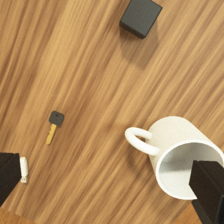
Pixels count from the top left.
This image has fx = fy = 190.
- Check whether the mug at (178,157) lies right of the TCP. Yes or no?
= Yes
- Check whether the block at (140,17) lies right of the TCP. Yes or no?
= Yes
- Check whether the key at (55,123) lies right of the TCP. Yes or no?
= No
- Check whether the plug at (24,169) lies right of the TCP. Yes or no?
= No
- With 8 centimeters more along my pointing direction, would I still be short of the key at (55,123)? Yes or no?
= Yes
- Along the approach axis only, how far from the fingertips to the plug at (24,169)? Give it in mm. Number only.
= 160
